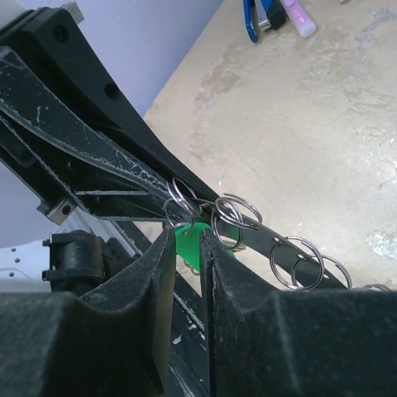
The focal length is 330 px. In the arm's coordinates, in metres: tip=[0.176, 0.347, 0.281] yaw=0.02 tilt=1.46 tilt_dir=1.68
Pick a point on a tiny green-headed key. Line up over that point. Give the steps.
Tiny green-headed key: at (191, 238)
Where the gripper would land: (341, 323)
Offset right in the picture ≈ -0.003 m
Offset up in the picture ≈ 0.004 m
Picture right, in the arm's axes = (cos(yaw), sin(yaw)) = (cos(0.02), sin(0.02)) = (1.000, 0.020)
Picture up, in the arm's axes = (-sin(yaw), cos(yaw)) = (-0.020, 1.000)
Move = offset right · picture right + offset up · picture up = -0.003 · (1.000, 0.020) + 0.004 · (-0.020, 1.000) = (-0.003, 0.004) m
Goal = tip + move = (0.176, 0.347) + (-0.003, 0.004) = (0.173, 0.351) m
Length of the move = √((-0.003)² + 0.004²) = 0.005 m
Lined up to begin with (within 0.02 m)? 0.005 < 0.02, so yes
